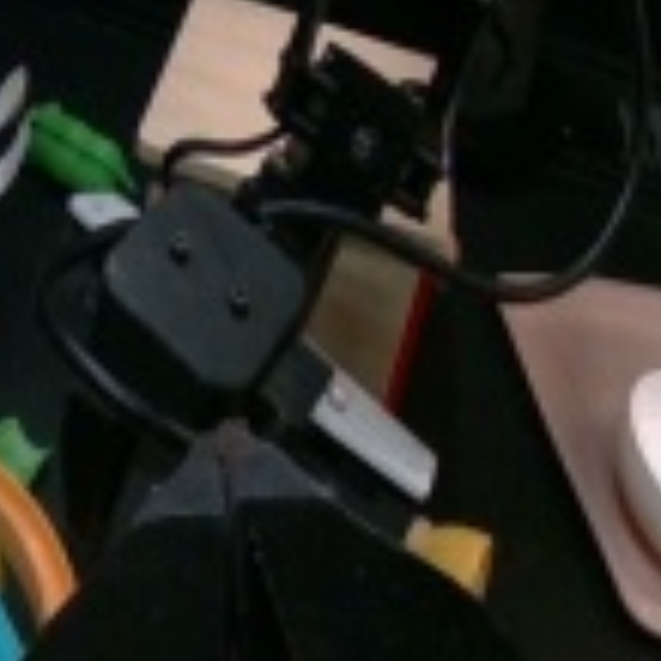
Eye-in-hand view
How far apart are the spot at pixel (530, 530) and the spot at pixel (567, 130) in real space, point to point? I need it in inches.

My estimate is 13 inches.

Is the spot at pixel (100, 100) nearer to the camera than the spot at pixel (530, 530), or the other way round?

Closer: the spot at pixel (530, 530)

How much distance separates the camera from the spot at pixel (615, 639)? I need it in inches.

About 18 inches from the camera.

So which is further, the spot at pixel (567, 130) or the spot at pixel (39, 427)?

My answer is the spot at pixel (567, 130).

Depth reading at the spot at pixel (542, 621)? I need it in inches.

About 18 inches from the camera.

What's the camera depth reading for the spot at pixel (657, 439)? I need it in inches.

Roughly 20 inches from the viewpoint.

Tell me how far it is between the spot at pixel (615, 639) and the spot at pixel (100, 100). I need it in inches.

Around 17 inches.

